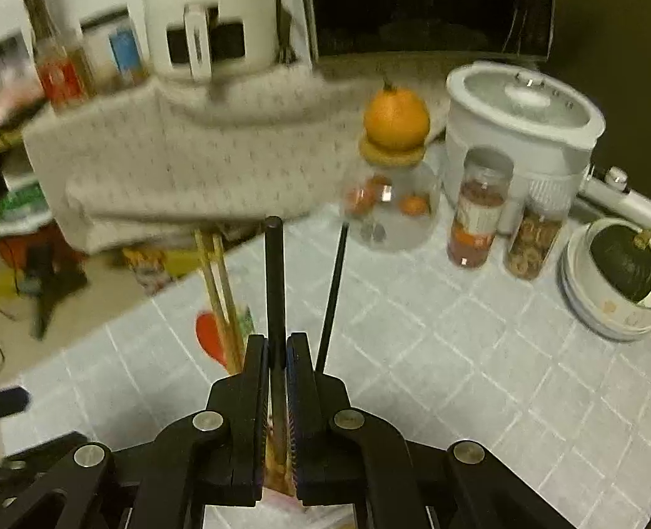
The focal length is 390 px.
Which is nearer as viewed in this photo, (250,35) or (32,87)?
(250,35)

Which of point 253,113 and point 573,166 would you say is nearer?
point 573,166

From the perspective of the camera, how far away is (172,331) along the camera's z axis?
1.402 ft

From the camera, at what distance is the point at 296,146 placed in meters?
0.679

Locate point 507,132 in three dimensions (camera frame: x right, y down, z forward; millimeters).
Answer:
(216, -149, 395)

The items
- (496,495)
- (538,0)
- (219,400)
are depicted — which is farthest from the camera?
(538,0)

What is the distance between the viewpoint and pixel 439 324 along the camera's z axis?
424 millimetres

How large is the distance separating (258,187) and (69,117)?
0.388 meters

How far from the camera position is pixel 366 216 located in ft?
1.605

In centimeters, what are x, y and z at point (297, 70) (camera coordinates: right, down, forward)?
(-4.0, -33.0, 59.7)

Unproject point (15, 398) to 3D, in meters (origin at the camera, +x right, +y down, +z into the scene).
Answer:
(-0.197, 0.091, 0.179)

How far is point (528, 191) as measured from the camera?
0.409 metres

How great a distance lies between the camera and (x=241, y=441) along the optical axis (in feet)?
0.231

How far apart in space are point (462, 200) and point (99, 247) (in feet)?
2.298

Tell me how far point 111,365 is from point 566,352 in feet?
1.756

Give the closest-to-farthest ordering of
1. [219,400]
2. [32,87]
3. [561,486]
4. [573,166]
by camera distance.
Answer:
[219,400], [561,486], [573,166], [32,87]

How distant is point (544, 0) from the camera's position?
18.67 inches

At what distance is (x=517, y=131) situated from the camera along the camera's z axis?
386 millimetres

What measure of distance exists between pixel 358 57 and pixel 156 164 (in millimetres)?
405

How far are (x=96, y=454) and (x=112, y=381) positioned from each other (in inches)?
15.23

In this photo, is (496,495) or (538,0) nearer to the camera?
(496,495)

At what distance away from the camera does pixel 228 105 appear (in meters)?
0.598

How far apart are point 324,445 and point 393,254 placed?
436 millimetres
